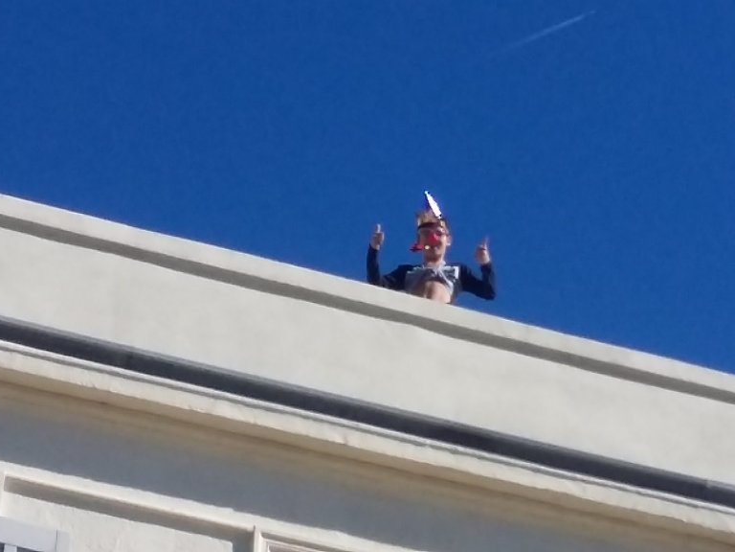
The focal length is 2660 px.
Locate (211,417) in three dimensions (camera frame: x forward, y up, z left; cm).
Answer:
(1306, -69, 76)

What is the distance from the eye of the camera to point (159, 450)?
1302 centimetres

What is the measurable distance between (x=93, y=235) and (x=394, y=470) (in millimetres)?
2051

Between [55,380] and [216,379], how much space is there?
2.70 feet

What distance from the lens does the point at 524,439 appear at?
1353cm

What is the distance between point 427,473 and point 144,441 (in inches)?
55.9

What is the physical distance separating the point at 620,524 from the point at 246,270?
2.36 m

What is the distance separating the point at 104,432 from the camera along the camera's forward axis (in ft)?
42.6

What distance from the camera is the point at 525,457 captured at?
44.2ft

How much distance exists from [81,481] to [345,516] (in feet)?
4.29

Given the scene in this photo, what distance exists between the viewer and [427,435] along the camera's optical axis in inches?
526

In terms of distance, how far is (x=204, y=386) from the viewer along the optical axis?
13.2 m

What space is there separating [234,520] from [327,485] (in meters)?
0.54

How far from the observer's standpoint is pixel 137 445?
13.0 metres

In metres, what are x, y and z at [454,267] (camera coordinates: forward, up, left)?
(16.43, 0.05, -0.53)

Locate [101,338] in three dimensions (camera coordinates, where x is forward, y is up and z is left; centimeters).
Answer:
(1328, -31, 132)

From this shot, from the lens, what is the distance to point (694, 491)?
13.7 metres

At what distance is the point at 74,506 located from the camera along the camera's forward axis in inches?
499
